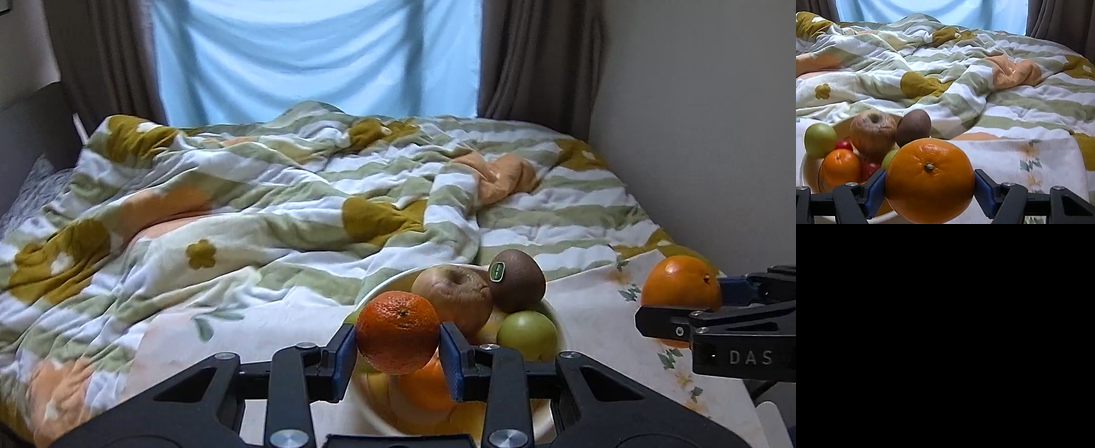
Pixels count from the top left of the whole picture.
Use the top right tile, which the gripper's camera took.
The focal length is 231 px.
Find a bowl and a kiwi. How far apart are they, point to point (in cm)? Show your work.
Bowl: pixel (810, 175), depth ~ 29.1 cm
Kiwi: pixel (914, 124), depth ~ 29.8 cm
Difference in the image plane ~ 16.8 cm
Depth difference = 29.8 - 29.1 = 0.7 cm
Straight-line distance = sqrt(difference in the image plane**2 + depth difference**2) = sqrt(16.8**2 + 0.7**2) = 16.8 cm
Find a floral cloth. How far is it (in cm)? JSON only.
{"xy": [1049, 157], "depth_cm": 31.6}
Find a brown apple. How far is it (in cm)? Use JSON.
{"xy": [873, 135], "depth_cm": 29.6}
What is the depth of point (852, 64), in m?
0.904
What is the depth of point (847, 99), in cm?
75.6
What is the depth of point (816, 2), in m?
1.284
